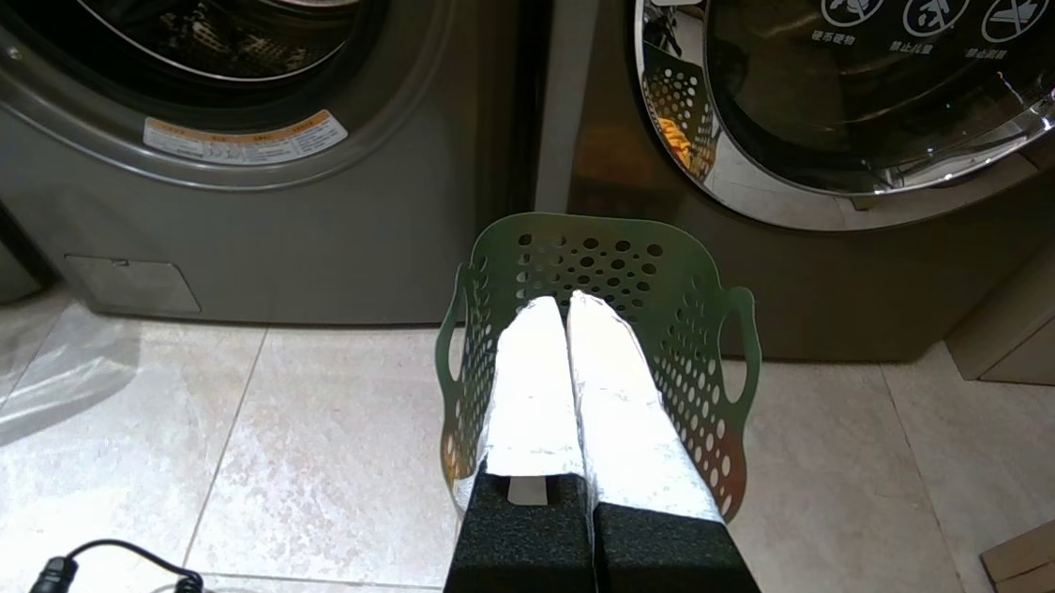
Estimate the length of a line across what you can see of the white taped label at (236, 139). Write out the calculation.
Physical size ~ 25.2 cm
Edges: (146, 144), (347, 135)
Apparent size = sqrt((347 - 146)**2 + (144 - 135)**2) = 201 px
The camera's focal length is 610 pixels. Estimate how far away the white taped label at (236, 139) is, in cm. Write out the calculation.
Distance = focal length * physical size / apparent size = 610 * 25.2 / 201 = 76.5 cm
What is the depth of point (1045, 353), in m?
0.927
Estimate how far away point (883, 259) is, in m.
0.810
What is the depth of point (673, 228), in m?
0.737
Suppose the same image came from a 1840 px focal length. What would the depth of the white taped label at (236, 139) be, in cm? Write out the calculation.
Distance = focal length * physical size / apparent size = 1840 * 25.2 / 201 = 230.7 cm
